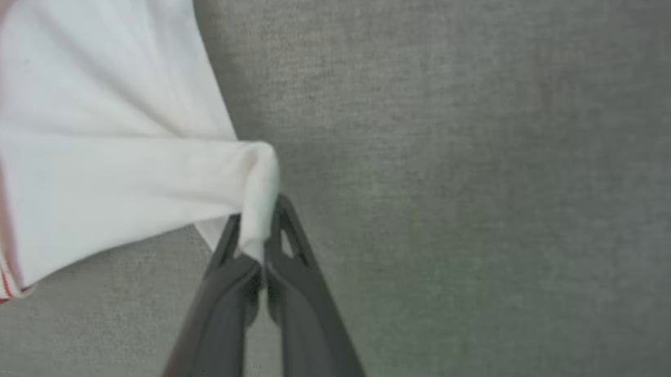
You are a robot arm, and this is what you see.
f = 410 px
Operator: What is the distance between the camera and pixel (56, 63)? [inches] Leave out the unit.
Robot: 5.1
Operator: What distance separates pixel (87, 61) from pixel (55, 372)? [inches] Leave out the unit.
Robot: 5.3
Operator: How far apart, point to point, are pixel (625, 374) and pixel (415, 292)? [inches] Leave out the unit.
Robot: 2.5
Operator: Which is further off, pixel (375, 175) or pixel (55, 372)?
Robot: pixel (55, 372)
